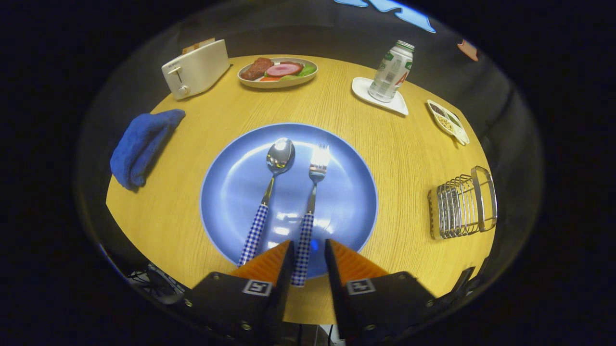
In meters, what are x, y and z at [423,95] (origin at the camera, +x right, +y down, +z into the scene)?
(0.401, -0.344, 0.378)

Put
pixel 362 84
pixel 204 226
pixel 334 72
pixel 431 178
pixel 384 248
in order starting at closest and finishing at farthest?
pixel 204 226 → pixel 384 248 → pixel 431 178 → pixel 362 84 → pixel 334 72

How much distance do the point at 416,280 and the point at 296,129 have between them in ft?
0.753

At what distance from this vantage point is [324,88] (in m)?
0.306

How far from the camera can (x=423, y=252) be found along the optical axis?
168mm

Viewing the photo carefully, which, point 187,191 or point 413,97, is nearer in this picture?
point 187,191

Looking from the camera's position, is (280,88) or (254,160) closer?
(254,160)

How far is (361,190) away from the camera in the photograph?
7.29 inches

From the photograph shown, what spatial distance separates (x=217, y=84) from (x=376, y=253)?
55.9 cm

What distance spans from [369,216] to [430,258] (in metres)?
0.154

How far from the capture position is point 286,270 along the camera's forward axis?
0.095 metres

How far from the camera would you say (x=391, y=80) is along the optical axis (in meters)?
0.232

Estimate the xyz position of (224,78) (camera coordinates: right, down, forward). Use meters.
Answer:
(-0.267, -0.355, 0.326)

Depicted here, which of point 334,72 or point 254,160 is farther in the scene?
point 334,72

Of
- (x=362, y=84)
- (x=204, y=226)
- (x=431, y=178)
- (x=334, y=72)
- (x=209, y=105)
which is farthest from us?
(x=334, y=72)

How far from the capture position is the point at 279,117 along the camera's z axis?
9.85 inches

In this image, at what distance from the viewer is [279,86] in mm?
278

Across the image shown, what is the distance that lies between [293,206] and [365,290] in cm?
13.6

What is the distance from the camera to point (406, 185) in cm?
21.2

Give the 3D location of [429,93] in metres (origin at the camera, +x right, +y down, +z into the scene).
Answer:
(0.480, -0.403, 0.409)

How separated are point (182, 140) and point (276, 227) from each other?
10.39 inches

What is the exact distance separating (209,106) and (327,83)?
28.7 cm

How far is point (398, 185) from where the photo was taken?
211mm
